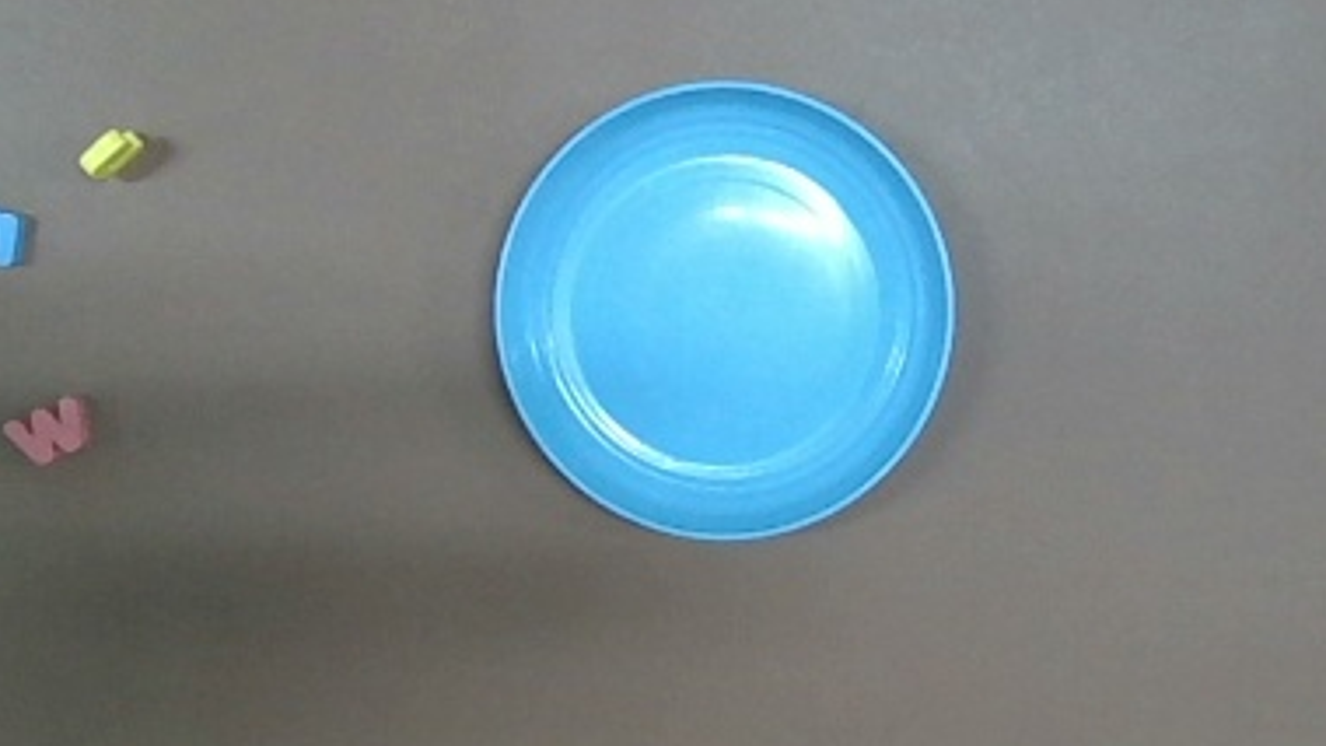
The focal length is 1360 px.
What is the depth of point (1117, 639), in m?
0.628
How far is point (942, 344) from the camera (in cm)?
58.6
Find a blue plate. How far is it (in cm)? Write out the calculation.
Position in the image: (725, 285)
Endpoints: (498, 309), (953, 309)
Size in pixels = 953 - 498 = 455 px
True size ≈ 19.7 cm
Distance = focal length × true size / size in pixels = 1360 × 19.7 / 455 = 58.9 cm
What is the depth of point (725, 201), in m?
0.599
